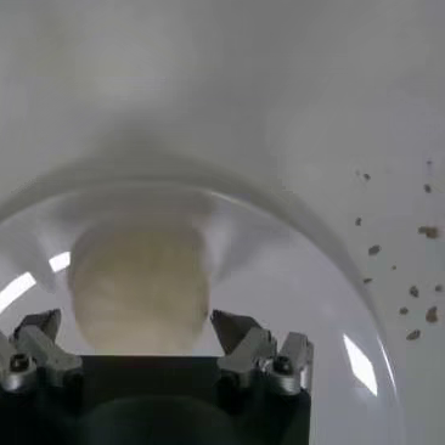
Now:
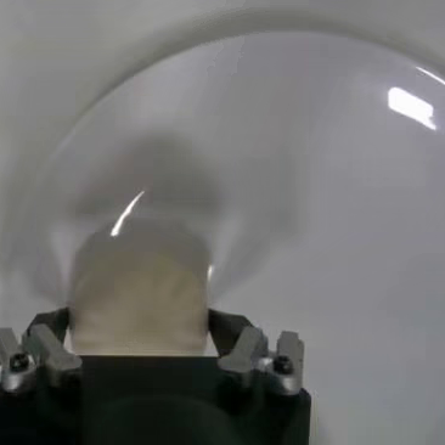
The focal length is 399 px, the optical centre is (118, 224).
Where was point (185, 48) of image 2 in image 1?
[44, 187]
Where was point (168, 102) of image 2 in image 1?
[28, 243]
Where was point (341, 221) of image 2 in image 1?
[203, 338]
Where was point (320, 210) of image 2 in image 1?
[182, 329]
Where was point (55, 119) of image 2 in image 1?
out of view
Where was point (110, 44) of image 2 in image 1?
out of view
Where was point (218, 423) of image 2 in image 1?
on the gripper
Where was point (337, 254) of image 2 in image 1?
hidden
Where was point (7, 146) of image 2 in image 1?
out of view
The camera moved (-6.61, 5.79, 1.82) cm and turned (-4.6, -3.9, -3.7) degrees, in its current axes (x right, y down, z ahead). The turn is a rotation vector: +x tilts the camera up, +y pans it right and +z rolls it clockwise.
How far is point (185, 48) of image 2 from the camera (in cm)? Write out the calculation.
Match in image 1: (44, 187)
Lens distortion: small
Without the rotation = (44, 187) rotated by (4.6, 3.9, 3.7) degrees = (75, 151)
Shift in x = 75 − 185 = -110 px
Pixels from centre = 75 − 118 = -43 px
Depth = (focal length × move right − pixels from centre × move ahead) ÷ shift = (399 × (-6.61) − (-43) × 1.82) ÷ (-110) = (-2637.39 − (-78.26)) ÷ (-110) = -2559.13 ÷ (-110) = 23.3 cm
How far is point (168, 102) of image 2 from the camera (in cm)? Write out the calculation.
Match in image 1: (28, 243)
Lens distortion: small
Without the rotation = (28, 243) rotated by (4.6, 3.9, 3.7) degrees = (56, 206)
Shift in x = 56 − 168 = -112 px
Pixels from centre = 56 − 118 = -62 px
Depth = (focal length × move right − pixels from centre × move ahead) ÷ shift = (399 × (-6.61) − (-62) × 1.82) ÷ (-112) = (-2637.39 − (-112.84)) ÷ (-112) = -2524.55 ÷ (-112) = 22.5 cm
